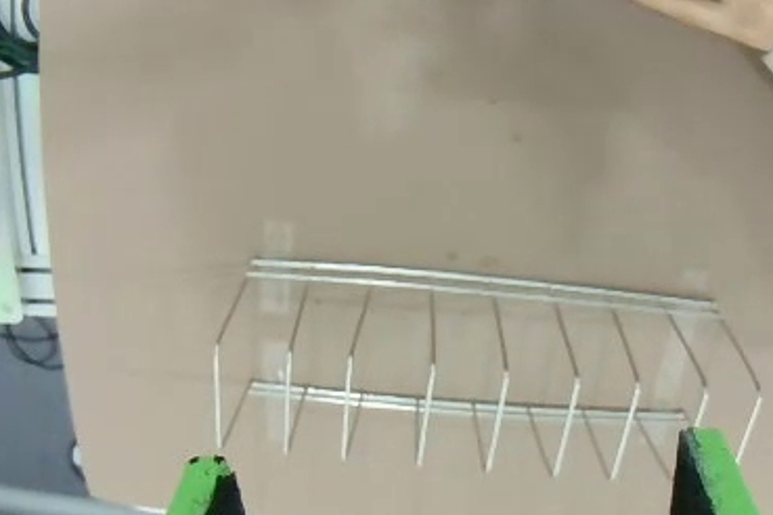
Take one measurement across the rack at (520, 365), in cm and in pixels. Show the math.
Physical size ≈ 38.1 cm
Edge pixels: (214, 353), (761, 393)
Size in pixels = √((761 - 214)² + (393 - 353)²) = 548 px
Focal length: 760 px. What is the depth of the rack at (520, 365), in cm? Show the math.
Depth = focal length × physical size / size in pixels = 760 × 38.1 / 548 = 52.8 cm
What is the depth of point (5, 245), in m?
0.581
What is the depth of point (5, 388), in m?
1.494
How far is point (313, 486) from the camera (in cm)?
52.9
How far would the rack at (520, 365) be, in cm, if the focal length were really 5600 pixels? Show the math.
Depth = focal length × physical size / size in pixels = 5600 × 38.1 / 548 = 389.3 cm
